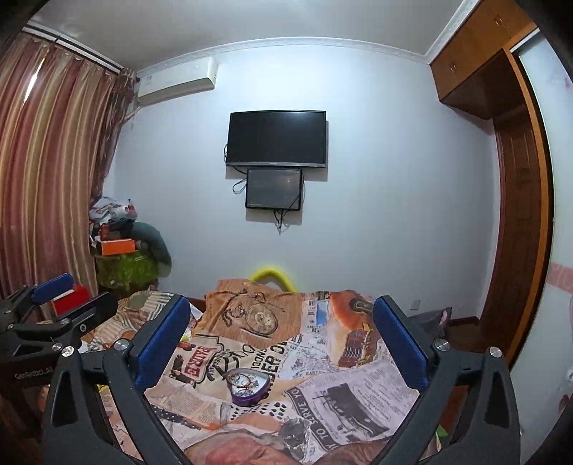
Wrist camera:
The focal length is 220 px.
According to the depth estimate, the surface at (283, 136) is 1.5 m from the camera.
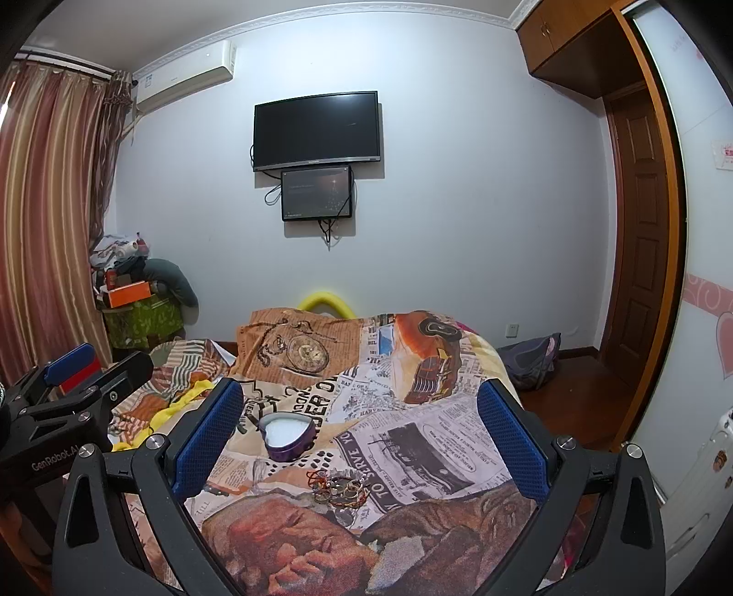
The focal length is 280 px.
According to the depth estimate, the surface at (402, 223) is 1.5 m from the camera.
